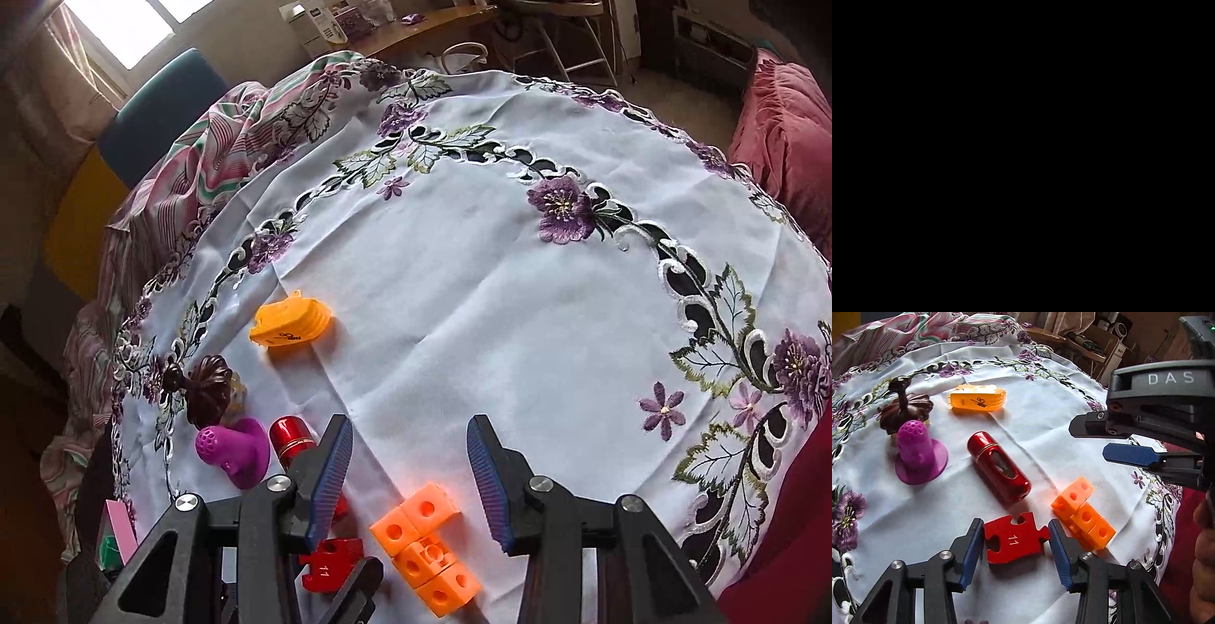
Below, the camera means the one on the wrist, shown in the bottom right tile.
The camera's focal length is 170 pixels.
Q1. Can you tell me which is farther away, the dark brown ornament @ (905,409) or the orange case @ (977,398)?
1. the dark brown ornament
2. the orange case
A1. 2

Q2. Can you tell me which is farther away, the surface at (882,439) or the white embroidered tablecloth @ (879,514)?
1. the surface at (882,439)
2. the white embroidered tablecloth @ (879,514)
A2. 1

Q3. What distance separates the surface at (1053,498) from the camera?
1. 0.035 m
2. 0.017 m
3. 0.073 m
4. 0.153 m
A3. 4

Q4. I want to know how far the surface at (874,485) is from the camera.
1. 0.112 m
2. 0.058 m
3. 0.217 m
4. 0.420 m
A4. 1

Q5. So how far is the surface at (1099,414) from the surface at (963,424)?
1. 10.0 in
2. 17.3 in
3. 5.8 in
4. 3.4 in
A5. 3

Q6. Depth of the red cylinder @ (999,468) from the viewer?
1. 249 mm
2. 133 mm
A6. 2

